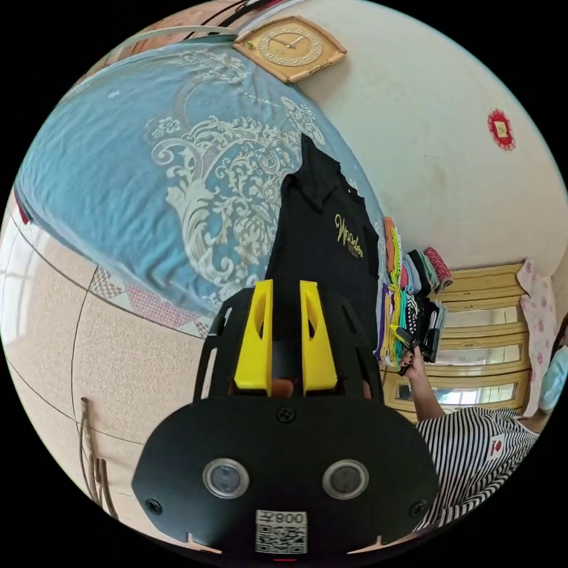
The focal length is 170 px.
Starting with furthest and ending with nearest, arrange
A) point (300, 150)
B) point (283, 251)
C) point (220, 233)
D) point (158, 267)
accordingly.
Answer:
point (300, 150), point (283, 251), point (220, 233), point (158, 267)

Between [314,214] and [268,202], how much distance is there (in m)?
0.173

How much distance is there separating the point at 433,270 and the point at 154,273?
1.877 metres

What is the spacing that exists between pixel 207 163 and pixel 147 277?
21.2cm

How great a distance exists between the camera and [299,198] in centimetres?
39.4

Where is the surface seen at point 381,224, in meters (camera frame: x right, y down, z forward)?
(0.696, -0.475, 1.060)

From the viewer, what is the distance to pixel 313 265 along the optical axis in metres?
0.418

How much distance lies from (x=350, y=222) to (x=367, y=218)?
0.268m

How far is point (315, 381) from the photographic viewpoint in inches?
2.43

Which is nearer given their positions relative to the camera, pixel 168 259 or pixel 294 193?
pixel 168 259

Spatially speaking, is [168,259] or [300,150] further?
[300,150]

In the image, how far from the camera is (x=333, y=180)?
0.552m

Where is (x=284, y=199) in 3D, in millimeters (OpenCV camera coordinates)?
(-7, -202, 346)

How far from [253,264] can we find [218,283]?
0.069m

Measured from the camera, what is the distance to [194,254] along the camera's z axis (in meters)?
0.207

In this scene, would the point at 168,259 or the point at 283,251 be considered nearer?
the point at 168,259

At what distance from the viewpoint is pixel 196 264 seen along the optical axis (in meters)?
0.210

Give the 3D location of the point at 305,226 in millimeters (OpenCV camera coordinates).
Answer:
(45, -157, 403)

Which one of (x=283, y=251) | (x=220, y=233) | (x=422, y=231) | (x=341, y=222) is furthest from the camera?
(x=422, y=231)

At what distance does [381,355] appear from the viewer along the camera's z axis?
76.7 cm

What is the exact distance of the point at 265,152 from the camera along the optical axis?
31.7 cm

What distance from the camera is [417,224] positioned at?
1.180 meters

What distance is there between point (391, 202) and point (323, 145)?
2.958 ft
